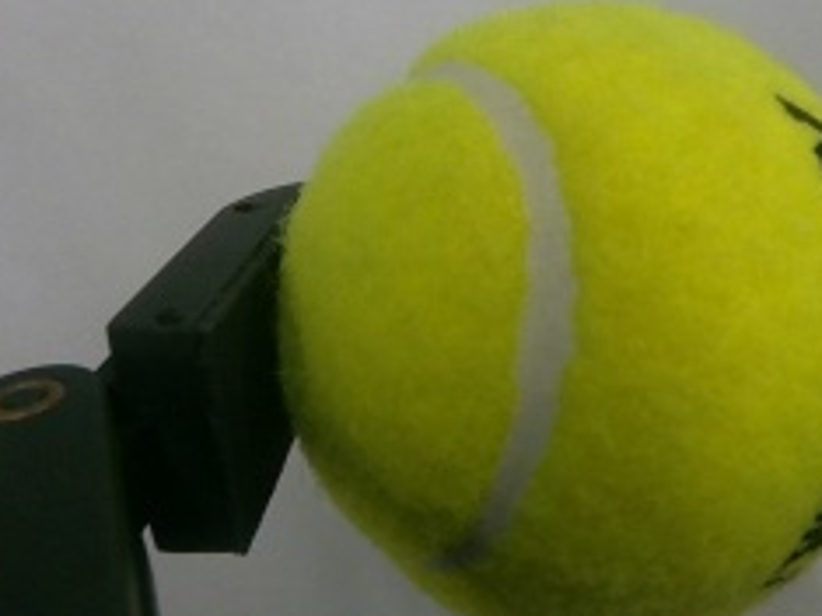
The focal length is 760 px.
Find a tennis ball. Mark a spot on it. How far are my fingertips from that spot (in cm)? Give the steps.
Where the fingertips would meet: pixel (580, 292), depth ≈ 11.2 cm
Tennis ball: pixel (596, 292), depth ≈ 6.3 cm
Forward = object depth − fingertip depth = 6.3 − 11.2 = -4.9 cm
Right of the fingertips ≈ -0.3 cm
Down from the fingertips ≈ -0.3 cm
Distance = √(forward² + right² + down²) = √((-4.9)² + (-0.3)² + (-0.3)²) = 4.9 cm
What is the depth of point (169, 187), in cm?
15.5
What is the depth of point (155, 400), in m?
0.071
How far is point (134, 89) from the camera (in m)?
0.159
